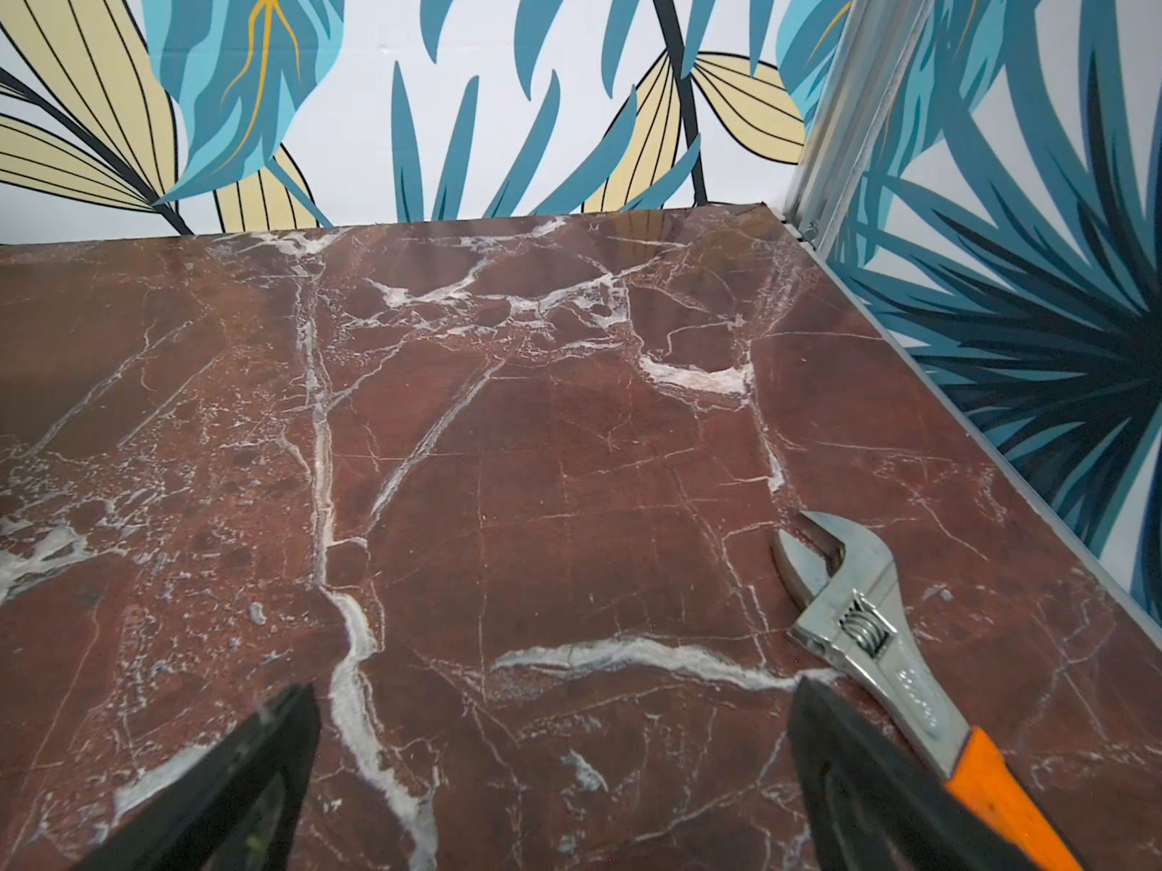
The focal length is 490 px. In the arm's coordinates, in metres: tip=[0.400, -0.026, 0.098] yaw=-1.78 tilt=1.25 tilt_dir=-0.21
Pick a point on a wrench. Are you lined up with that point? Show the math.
Wrench: at (868, 632)
Going straight down, the gripper lands at: (548, 803)
Offset right in the image ≈ 0.116 m
Offset up in the image ≈ 0.047 m
Image right, in the arm's axes = (cos(yaw), sin(yaw)) = (cos(-1.78), sin(-1.78)) = (-0.208, -0.978)
Image up, in the arm's axes = (-sin(yaw), cos(yaw)) = (0.978, -0.208)
Move = offset right * image right + offset up * image up = 0.116 * (-0.208, -0.978) + 0.047 * (0.978, -0.208) = (0.022, -0.123) m
Goal = tip + move = (0.400, -0.026) + (0.022, -0.123) = (0.422, -0.149) m
Length of the move = sqrt(0.022^2 + (-0.123)^2) = 0.125 m
Lined up (within 0.02 m)? 0.125 >= 0.02, so no
